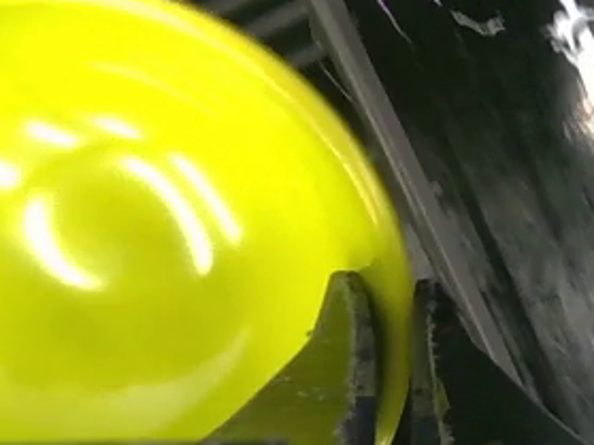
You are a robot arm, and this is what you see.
[INFO] the spot at (58, 165) depth estimate: 16.9 cm.
[INFO] the spot at (529, 384) observed depth: 24.7 cm.
[INFO] the spot at (571, 220) camera range: 22.9 cm.
[INFO] proximity winner the spot at (571, 105) vs the spot at (171, 231): The spot at (171, 231).
[INFO] nearest to cam (the spot at (216, 407)|the spot at (213, 107)): The spot at (213, 107).
[INFO] d(the spot at (216, 407), the spot at (529, 384)): 10.9 cm.
